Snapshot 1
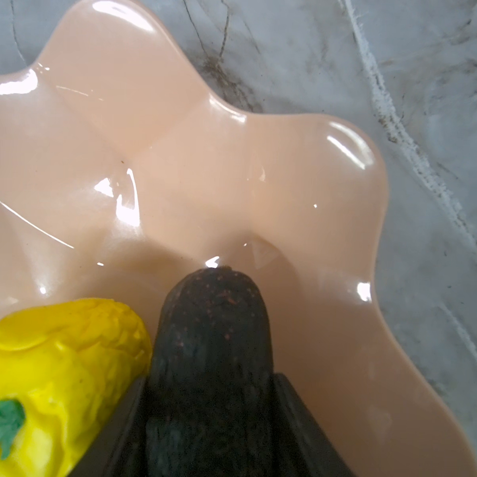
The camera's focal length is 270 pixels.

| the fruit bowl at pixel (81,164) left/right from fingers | Left: 63 millimeters |
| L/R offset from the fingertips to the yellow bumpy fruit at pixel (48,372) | Left: 51 millimeters |
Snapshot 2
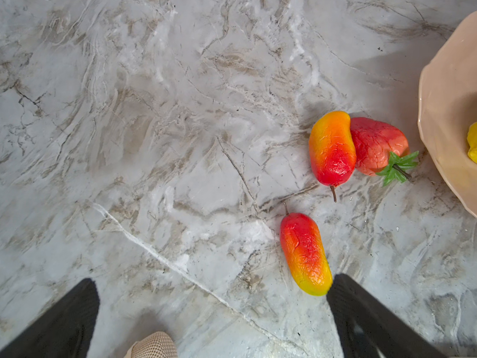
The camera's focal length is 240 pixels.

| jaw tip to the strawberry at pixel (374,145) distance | 242 millimeters |
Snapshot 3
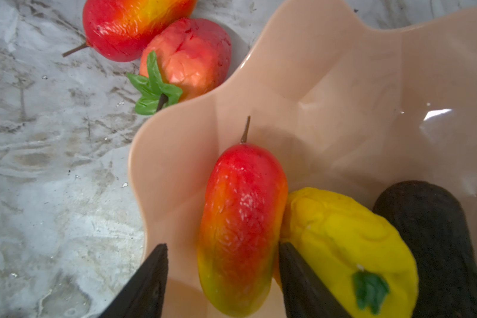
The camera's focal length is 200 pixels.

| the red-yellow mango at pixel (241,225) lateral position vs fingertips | Right: 7 millimeters |
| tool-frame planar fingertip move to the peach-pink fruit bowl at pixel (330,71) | Right: 62 millimeters; up: 69 millimeters |
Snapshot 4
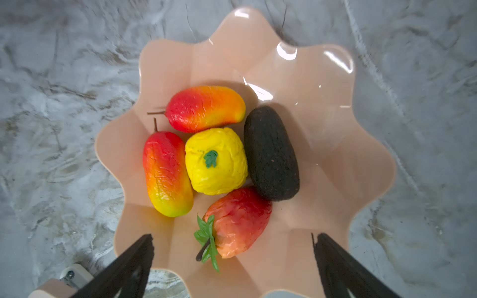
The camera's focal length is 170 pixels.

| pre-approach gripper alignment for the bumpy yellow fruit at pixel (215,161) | Left: 18 millimeters; up: 13 millimeters |
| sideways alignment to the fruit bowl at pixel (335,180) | Right: 96 millimeters |
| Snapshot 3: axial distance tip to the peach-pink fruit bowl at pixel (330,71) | 62 millimeters |
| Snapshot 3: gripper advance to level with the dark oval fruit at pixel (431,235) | 12 millimeters |
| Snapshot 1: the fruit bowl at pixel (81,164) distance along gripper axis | 66 millimeters |
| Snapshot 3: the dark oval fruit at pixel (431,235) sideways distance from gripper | Right: 109 millimeters |
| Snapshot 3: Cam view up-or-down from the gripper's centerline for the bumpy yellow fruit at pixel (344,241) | Up |
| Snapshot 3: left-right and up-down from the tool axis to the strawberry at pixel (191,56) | Left: 20 millimeters; up: 77 millimeters |
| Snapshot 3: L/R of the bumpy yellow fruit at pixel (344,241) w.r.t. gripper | Right |
